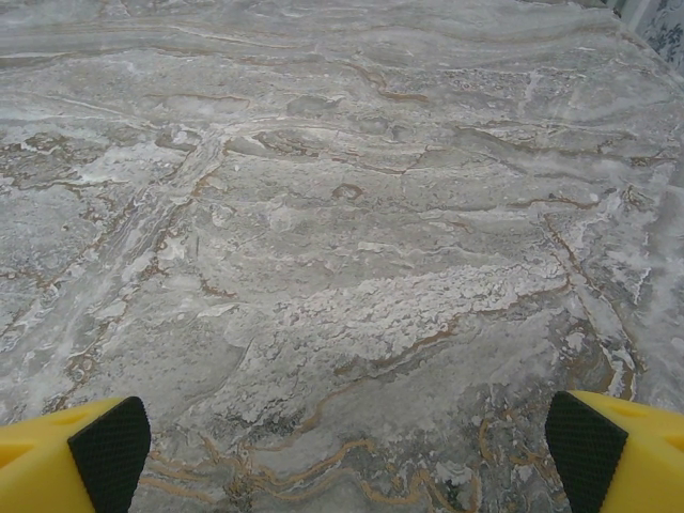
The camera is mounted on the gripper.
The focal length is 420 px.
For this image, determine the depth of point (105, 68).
It's roughly 282 millimeters from the lens.
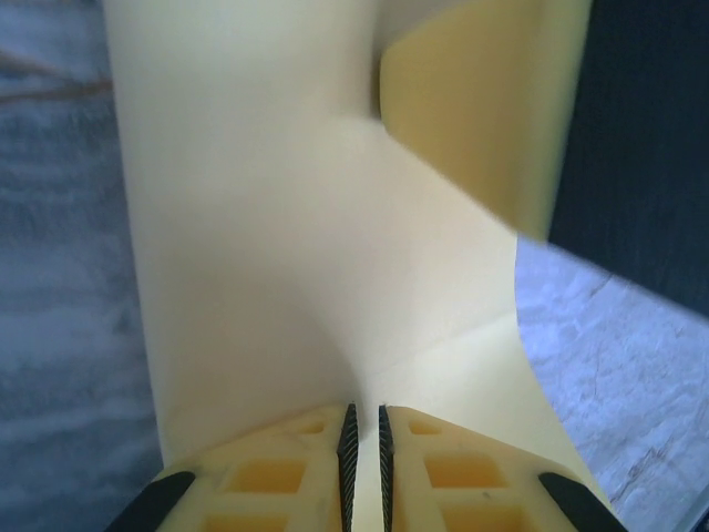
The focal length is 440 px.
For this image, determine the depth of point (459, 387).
It's roughly 119 millimeters from the lens.
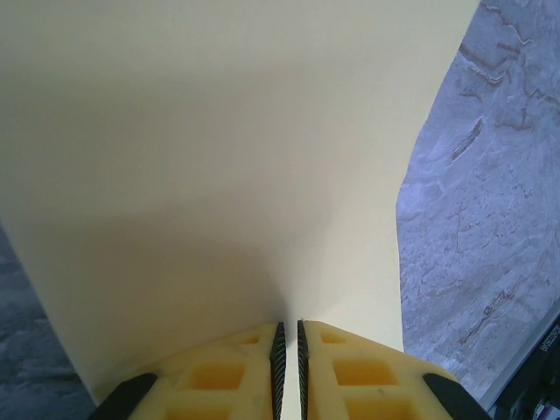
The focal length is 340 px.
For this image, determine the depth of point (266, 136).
It's roughly 77 millimeters from the lens.
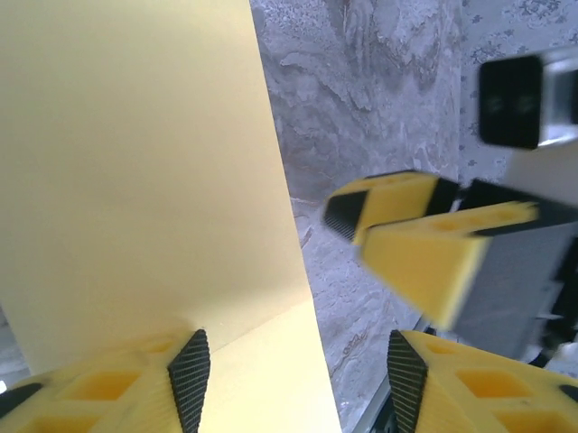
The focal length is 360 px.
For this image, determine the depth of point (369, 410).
It's roughly 341 millimeters from the lens.
